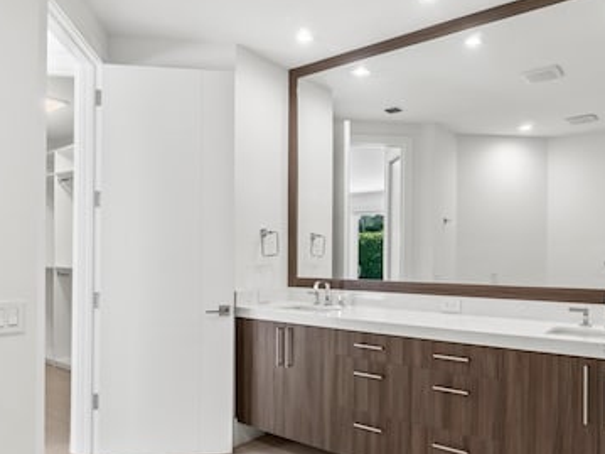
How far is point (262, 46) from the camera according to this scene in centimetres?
333

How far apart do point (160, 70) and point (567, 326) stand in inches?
107

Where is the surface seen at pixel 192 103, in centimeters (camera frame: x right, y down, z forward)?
(-67, -76, 308)

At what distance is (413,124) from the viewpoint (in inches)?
121

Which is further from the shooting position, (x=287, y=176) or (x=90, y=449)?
(x=287, y=176)

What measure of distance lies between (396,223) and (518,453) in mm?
1553

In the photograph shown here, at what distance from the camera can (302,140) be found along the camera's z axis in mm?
3569

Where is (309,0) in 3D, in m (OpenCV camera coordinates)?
(0.05, -1.25, 2.75)

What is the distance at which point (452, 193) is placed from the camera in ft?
9.39

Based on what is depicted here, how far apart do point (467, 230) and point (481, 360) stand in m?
0.92

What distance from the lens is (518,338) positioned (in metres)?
1.98

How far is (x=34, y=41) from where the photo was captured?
1.97 meters

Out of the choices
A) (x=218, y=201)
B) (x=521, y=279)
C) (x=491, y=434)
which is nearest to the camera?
(x=491, y=434)

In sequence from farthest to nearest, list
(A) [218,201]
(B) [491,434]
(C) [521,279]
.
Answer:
(A) [218,201] > (C) [521,279] > (B) [491,434]

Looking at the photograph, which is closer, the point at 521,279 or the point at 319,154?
the point at 521,279

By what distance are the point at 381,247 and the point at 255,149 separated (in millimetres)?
1093

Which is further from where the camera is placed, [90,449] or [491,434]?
[90,449]

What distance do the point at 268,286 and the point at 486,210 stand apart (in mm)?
1563

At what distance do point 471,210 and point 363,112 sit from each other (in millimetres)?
1030

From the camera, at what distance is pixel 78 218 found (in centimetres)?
301

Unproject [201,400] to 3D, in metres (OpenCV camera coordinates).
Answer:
(-0.62, 1.09, 2.96)

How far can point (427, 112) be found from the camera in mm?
3006

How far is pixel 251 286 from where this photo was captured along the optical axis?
330 cm
